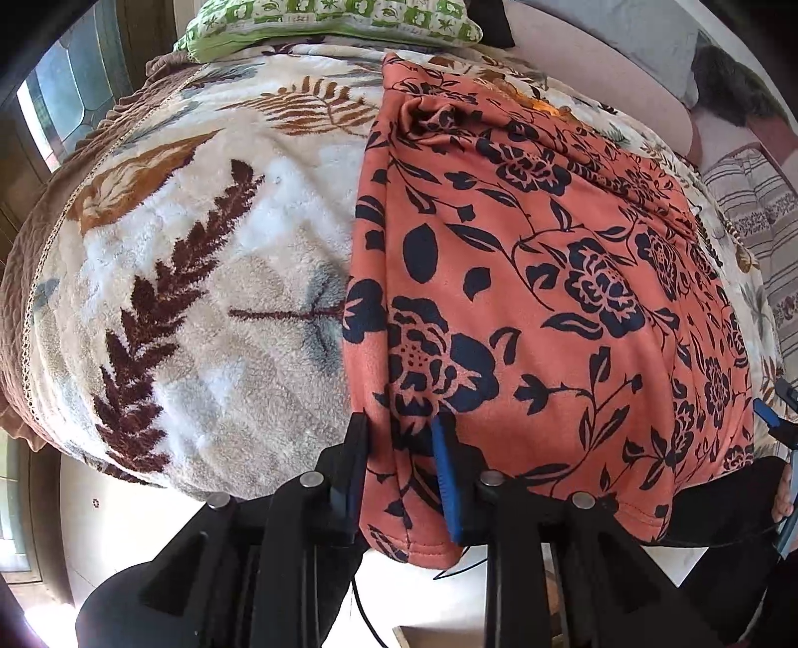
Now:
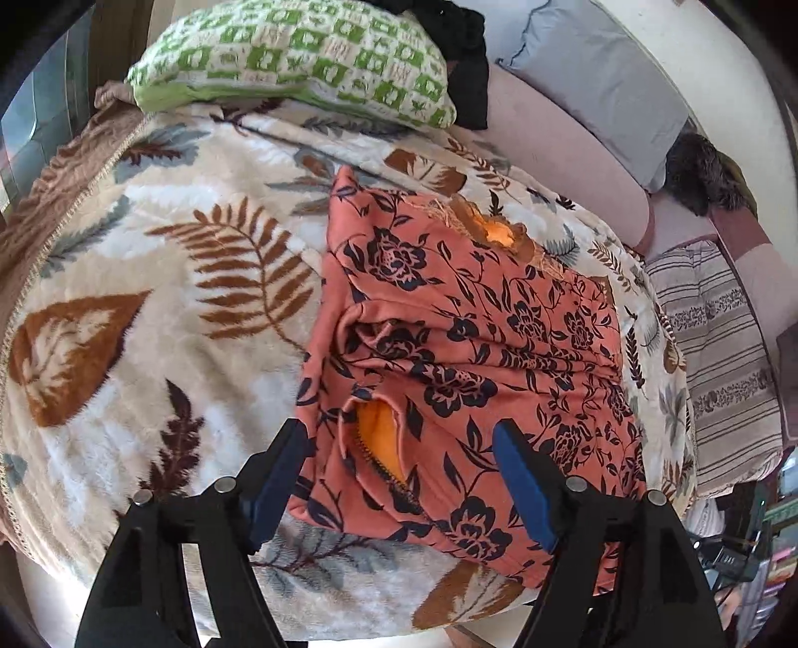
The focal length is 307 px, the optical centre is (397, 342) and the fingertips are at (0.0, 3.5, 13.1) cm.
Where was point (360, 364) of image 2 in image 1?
[426, 141]
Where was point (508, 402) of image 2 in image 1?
[587, 195]
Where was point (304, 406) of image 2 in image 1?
[375, 149]
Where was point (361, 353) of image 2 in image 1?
[425, 135]
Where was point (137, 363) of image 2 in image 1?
[203, 162]
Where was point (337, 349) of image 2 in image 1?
[402, 127]
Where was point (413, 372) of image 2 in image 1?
[480, 146]
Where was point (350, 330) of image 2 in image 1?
[413, 117]
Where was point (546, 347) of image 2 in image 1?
[612, 175]
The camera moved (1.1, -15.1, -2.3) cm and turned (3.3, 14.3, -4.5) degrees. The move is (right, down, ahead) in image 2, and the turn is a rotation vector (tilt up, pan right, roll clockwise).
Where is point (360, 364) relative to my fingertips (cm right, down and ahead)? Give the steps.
Match in image 1: (426, 141)
Lens distortion: too large to triangulate
Depth ≈ 21.7 cm
Right of the camera = (x - centre x) × depth / focal length = (360 - 397) × 21.7 / 307 = -2.6 cm
Down from the camera = (y - centre y) × depth / focal length = (364 - 342) × 21.7 / 307 = 1.6 cm
From the fingertips = (right, down, depth) - fingertips = (-2.6, 1.6, 21.7) - (0.0, 3.5, 13.1) = (-2.6, -1.9, 8.6) cm
If I closed now, would that point be between the fingertips? no
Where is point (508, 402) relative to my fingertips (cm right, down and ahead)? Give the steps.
Match in image 1: (587, 195)
Lens distortion: too large to triangulate
Depth ≈ 25.5 cm
Right of the camera ≈ 9.8 cm
Down from the camera ≈ 5.3 cm
From the fingertips = (right, down, depth) - fingertips = (9.8, 5.3, 25.5) - (0.0, 3.5, 13.1) = (9.8, 1.8, 12.4) cm
If I closed now, would that point be between the fingertips? no
